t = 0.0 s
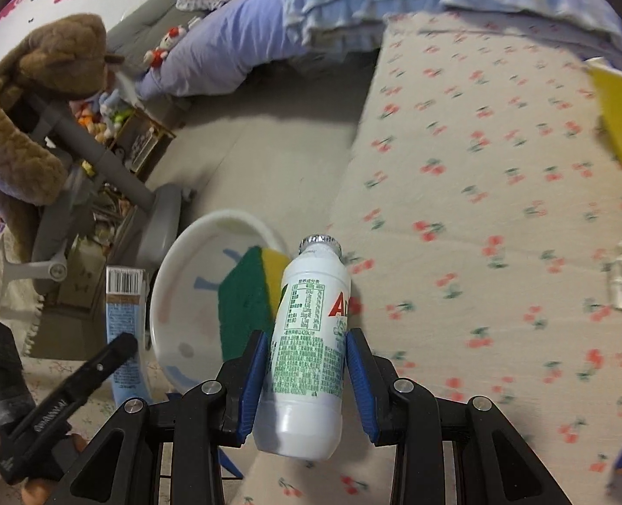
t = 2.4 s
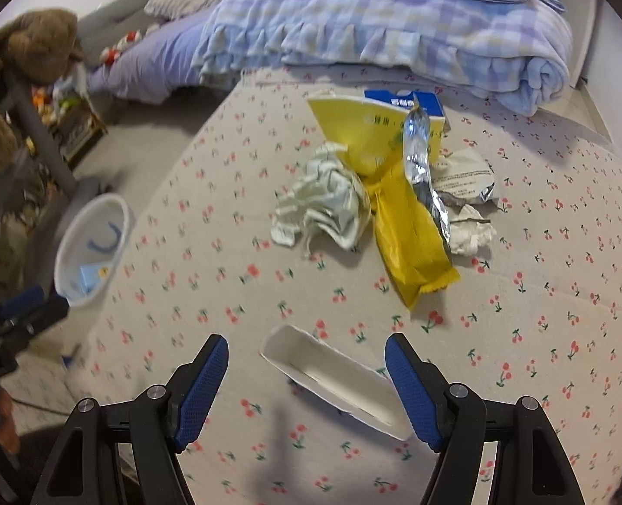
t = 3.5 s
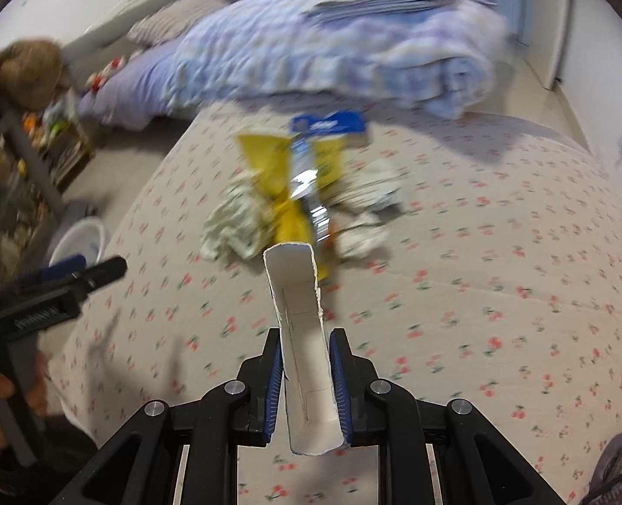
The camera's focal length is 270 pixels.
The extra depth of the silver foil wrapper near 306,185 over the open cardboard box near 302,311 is 10 cm.
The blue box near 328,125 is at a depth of 32 cm.
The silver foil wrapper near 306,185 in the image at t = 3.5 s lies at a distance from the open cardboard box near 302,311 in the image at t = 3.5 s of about 13 cm.
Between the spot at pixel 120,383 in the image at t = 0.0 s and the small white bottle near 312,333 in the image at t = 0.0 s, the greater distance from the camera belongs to the spot at pixel 120,383 in the image at t = 0.0 s.
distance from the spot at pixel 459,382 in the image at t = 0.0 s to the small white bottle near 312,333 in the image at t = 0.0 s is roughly 8 cm
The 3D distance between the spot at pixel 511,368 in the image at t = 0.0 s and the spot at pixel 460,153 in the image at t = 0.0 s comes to 13 cm.
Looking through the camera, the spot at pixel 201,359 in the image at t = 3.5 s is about 22 cm away.
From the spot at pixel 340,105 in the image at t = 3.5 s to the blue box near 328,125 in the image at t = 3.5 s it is 8 cm.
